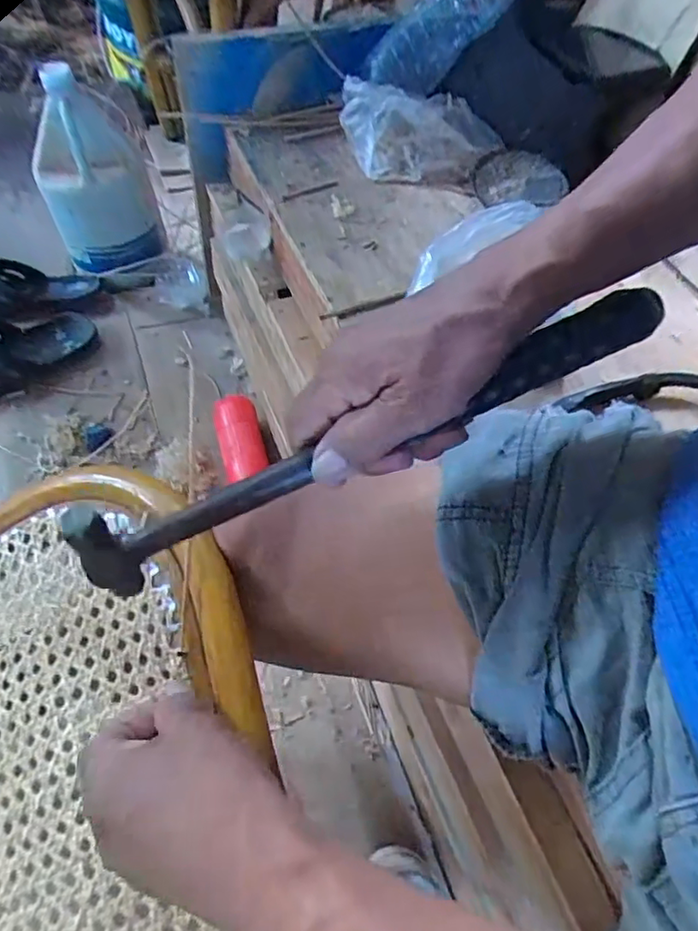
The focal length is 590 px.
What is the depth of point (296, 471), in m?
0.26
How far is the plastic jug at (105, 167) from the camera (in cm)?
83.8
